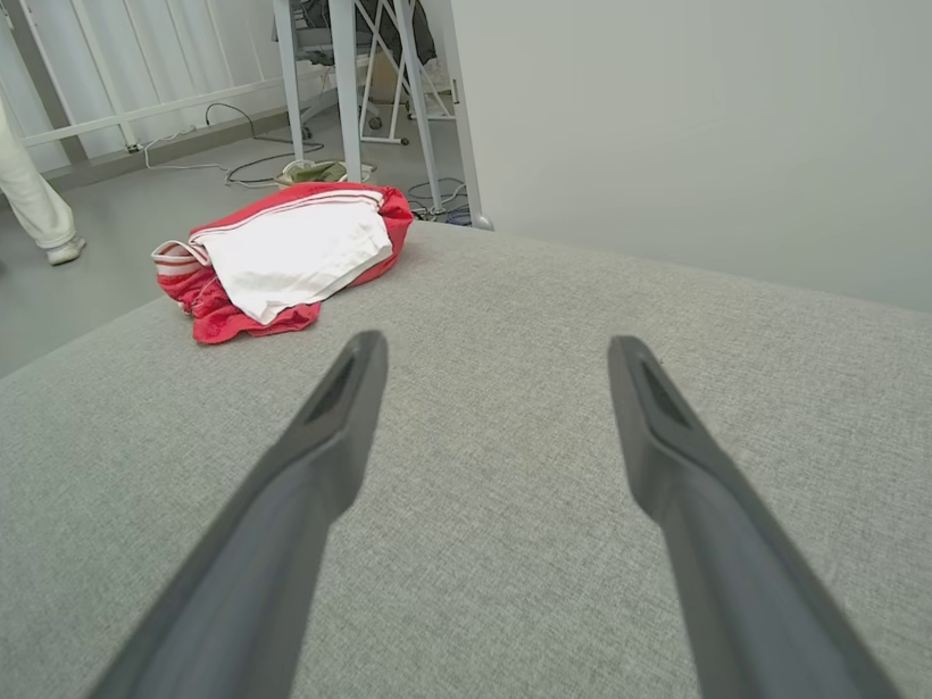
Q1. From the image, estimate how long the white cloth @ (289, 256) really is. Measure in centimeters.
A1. 13

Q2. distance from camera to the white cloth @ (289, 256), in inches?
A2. 17

